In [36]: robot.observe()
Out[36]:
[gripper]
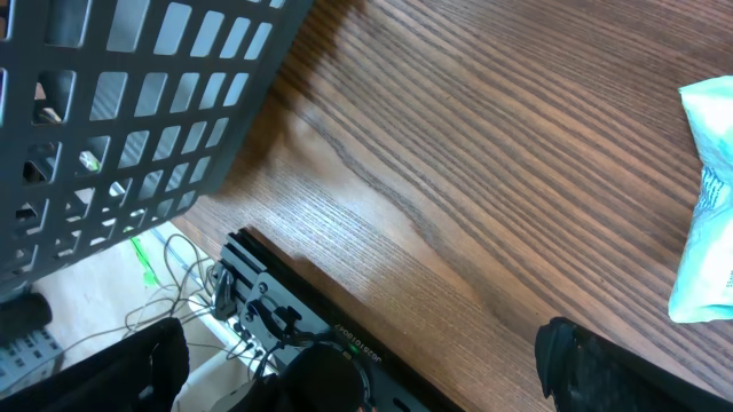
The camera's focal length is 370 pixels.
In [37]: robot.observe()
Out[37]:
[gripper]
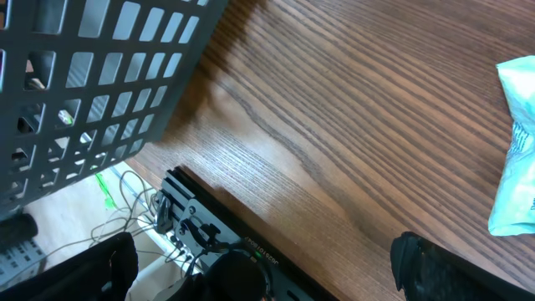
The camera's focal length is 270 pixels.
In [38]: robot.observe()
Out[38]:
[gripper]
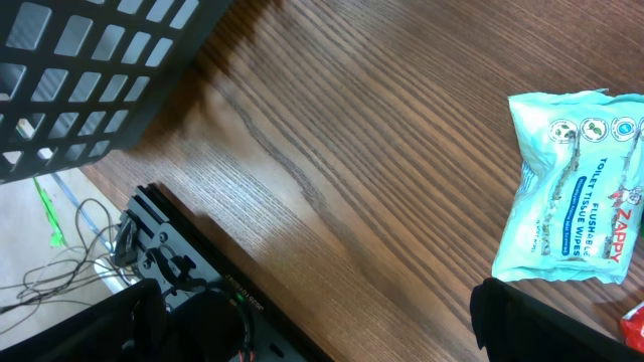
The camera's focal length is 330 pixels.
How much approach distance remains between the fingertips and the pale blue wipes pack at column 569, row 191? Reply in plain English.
About 9.6 centimetres, forward only.
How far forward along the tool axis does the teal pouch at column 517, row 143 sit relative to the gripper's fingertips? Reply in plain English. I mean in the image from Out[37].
Around 10.3 centimetres to go.
